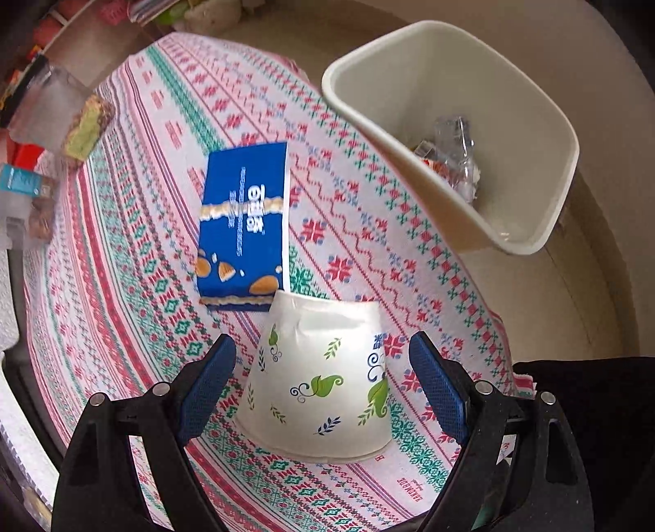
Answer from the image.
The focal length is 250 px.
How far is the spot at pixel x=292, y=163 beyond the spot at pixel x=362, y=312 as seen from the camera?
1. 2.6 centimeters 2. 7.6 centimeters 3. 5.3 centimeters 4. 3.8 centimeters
3.
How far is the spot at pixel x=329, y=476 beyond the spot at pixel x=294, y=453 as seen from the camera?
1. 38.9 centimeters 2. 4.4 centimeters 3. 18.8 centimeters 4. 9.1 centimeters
2.
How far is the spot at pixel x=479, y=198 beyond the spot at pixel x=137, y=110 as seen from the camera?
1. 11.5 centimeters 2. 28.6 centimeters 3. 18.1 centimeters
3.
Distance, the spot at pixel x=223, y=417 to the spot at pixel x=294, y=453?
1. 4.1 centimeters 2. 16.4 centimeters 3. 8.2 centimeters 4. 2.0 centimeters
3.
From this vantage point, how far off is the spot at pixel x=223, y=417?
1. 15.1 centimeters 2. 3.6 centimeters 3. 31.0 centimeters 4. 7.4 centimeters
1.
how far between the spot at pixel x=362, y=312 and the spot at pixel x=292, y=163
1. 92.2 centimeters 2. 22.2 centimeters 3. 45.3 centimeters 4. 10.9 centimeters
4.
